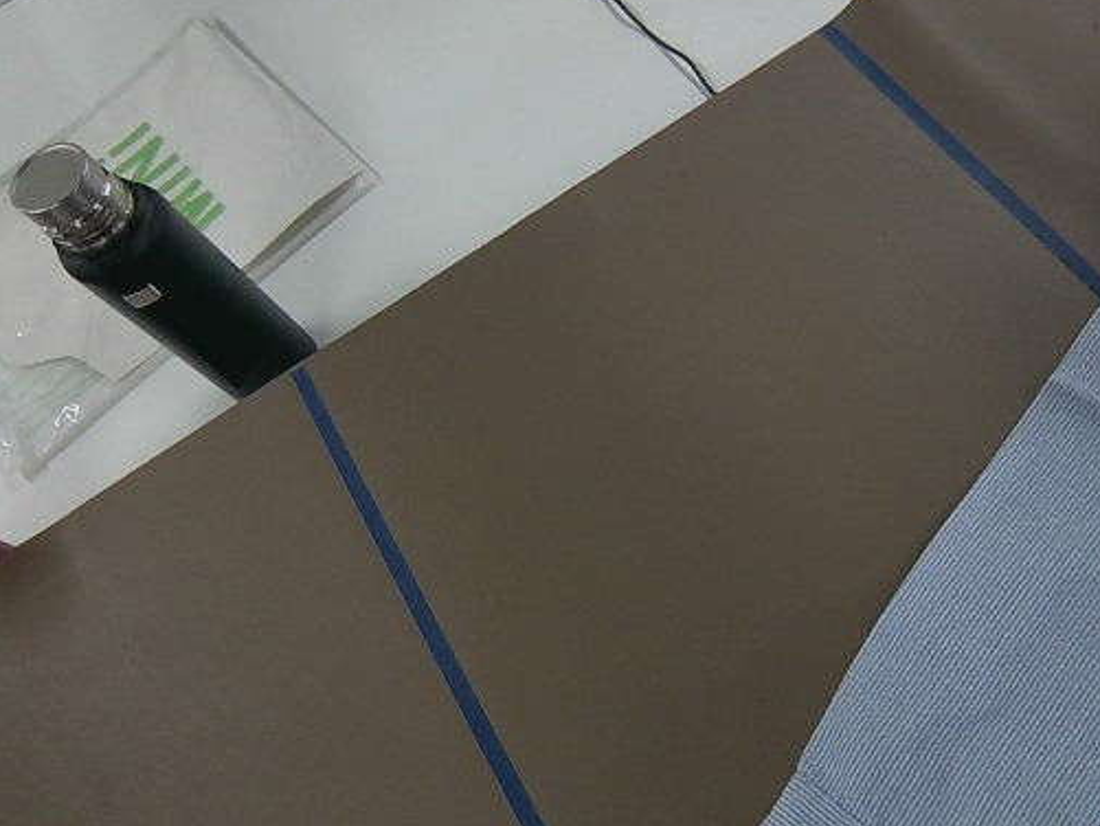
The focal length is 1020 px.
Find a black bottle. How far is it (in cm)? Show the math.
Location: (121, 240)
Opposite edges: (120, 311), (195, 228)
Size in the image = √((195 − 120)² + (311 − 228)²) = 112 px
Physical size ≈ 6.6 cm
Distance = focal length × physical size ÷ size in the image = 1020 × 6.6 ÷ 112 = 60.1 cm
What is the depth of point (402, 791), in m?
0.517
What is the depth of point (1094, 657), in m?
0.478
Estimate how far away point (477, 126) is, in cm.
82.0
